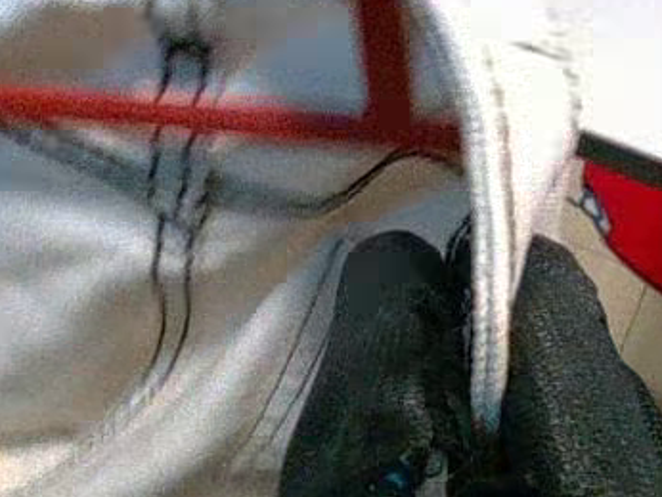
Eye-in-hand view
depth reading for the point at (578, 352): 0.065 meters.
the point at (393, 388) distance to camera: 0.062 meters.
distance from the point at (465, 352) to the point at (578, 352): 0.010 meters.
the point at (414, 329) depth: 0.068 meters.
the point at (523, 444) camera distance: 0.060 meters.
